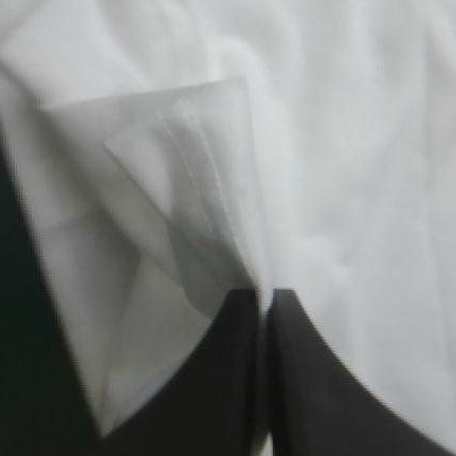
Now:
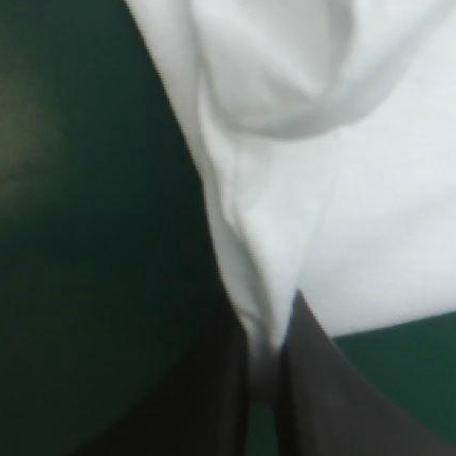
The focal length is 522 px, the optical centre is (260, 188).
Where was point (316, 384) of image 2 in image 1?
on the gripper
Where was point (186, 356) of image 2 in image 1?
on the gripper
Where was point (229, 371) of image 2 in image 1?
on the gripper
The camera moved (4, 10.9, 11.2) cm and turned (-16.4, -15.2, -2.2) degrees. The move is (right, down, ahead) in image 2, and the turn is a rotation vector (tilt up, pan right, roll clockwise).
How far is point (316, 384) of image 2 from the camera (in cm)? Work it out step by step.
Same point in image 1: it moves with the camera, so can't triangulate
Depth ~ 7.8 cm
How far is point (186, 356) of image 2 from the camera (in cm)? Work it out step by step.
Same point in image 1: it moves with the camera, so can't triangulate
Depth ~ 8.7 cm
